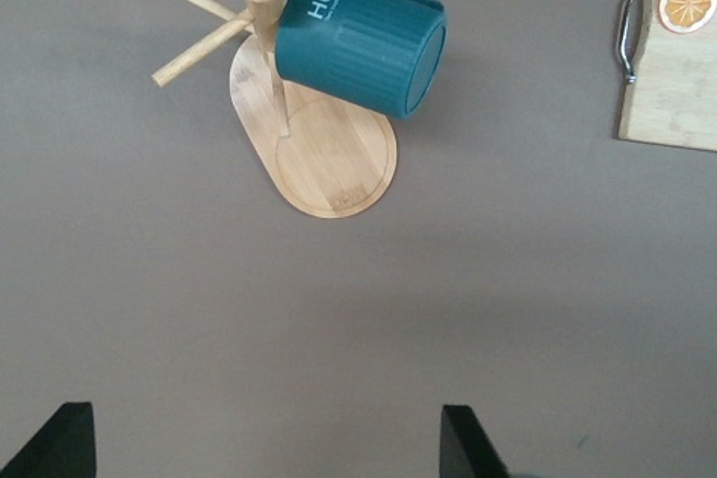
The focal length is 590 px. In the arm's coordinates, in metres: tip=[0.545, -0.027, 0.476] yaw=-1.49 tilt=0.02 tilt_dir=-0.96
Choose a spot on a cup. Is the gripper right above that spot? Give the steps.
Cup: at (362, 44)
Spot straight below the gripper: (286, 242)
Error right in the picture ~ 0.054 m
Error up in the picture ~ 0.156 m
Picture right, in the arm's axes = (cos(yaw), sin(yaw)) = (cos(-1.49), sin(-1.49)) = (0.081, -0.997)
Picture up, in the arm's axes = (-sin(yaw), cos(yaw)) = (0.997, 0.081)
Move = error right * picture right + error up * picture up = 0.054 * (0.081, -0.997) + 0.156 * (0.997, 0.081) = (0.160, -0.041) m
Goal = tip + move = (0.545, -0.027) + (0.160, -0.041) = (0.705, -0.068) m
Length of the move = sqrt(0.160**2 + (-0.041)**2) = 0.165 m
Lined up (within 0.02 m)? 0.165 >= 0.02, so no
